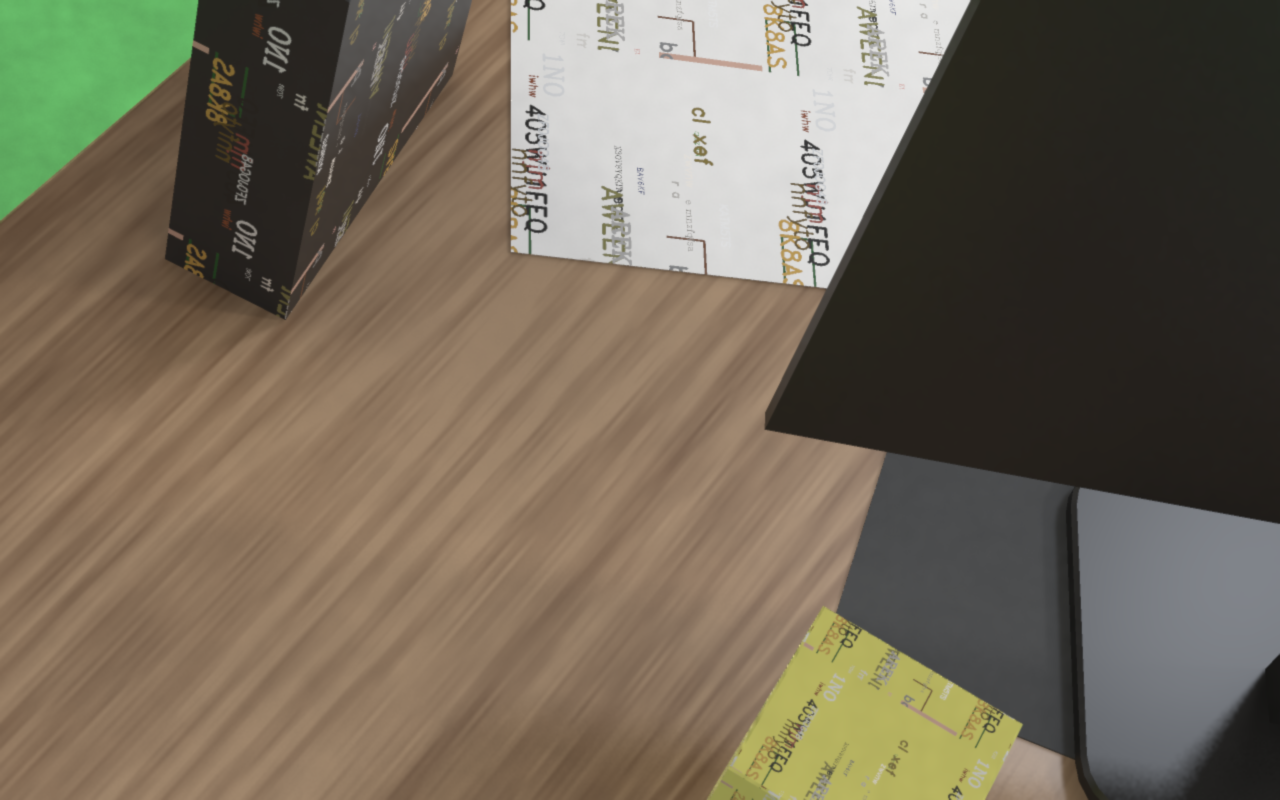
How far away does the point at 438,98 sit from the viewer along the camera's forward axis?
3.760 ft

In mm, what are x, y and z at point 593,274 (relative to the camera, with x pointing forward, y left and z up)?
(1112, 20, 55)

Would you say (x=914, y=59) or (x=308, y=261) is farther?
(x=914, y=59)

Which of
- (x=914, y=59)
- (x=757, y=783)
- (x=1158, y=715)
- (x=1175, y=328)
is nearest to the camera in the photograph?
(x=757, y=783)

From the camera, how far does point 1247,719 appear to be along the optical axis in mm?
1051

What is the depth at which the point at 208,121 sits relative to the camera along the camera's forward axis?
0.983 m

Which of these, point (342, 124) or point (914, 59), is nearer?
point (342, 124)

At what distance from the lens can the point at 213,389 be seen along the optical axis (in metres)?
1.036

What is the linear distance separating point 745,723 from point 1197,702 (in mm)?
192

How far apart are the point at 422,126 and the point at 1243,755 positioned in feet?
1.456

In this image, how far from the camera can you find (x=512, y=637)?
100.6 centimetres

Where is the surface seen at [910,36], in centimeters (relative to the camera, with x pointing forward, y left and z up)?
(123.3, -13.0, 17.5)

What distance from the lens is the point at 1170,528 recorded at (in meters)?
1.095

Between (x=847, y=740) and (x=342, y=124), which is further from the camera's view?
(x=342, y=124)

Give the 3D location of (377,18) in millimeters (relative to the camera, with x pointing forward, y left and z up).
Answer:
(954, 98, 142)

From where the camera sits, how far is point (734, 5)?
1.217 meters

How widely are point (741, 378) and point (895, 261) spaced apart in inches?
9.84

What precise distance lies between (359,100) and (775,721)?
0.335 m

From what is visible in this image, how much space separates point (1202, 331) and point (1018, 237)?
8.3cm

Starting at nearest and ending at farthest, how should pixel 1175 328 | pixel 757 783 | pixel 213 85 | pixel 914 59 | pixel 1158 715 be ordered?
pixel 757 783, pixel 1175 328, pixel 213 85, pixel 1158 715, pixel 914 59

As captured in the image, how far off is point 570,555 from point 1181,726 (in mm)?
259

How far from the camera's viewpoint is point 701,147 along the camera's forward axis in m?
1.164

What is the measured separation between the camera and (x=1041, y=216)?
832 mm
